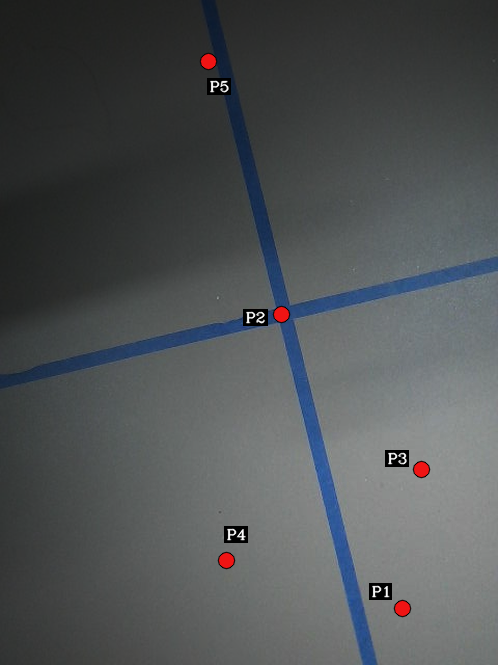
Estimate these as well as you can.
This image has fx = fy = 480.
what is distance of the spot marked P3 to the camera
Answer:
33.5 centimeters
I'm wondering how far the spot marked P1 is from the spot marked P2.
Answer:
22.2 centimeters
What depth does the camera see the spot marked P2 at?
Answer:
33.9 centimeters
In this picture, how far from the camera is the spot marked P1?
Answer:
33.4 centimeters
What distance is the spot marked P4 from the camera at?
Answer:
33.8 centimeters
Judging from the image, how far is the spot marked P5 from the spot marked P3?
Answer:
32.6 centimeters
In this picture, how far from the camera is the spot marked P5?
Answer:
34.3 centimeters
